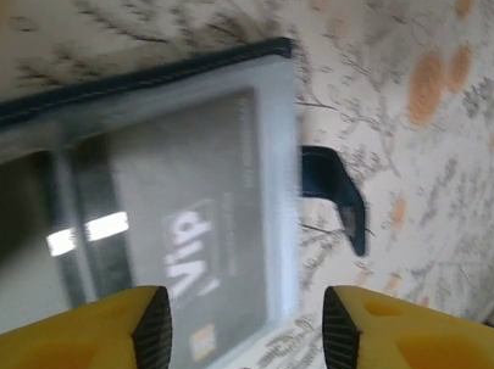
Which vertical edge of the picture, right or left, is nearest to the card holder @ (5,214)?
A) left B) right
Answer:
A) left
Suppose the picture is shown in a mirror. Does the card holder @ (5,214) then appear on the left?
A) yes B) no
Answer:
B) no
